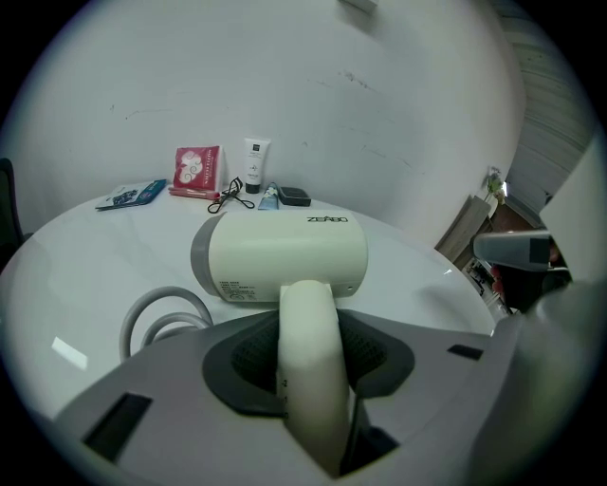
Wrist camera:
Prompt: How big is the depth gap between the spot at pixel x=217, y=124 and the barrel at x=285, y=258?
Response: 13.0 centimeters.

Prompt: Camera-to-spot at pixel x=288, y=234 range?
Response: 9.4 centimeters.

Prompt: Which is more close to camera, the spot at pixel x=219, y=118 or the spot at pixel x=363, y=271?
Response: The spot at pixel x=363, y=271.

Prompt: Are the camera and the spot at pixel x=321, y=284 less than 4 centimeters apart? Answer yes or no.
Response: No.

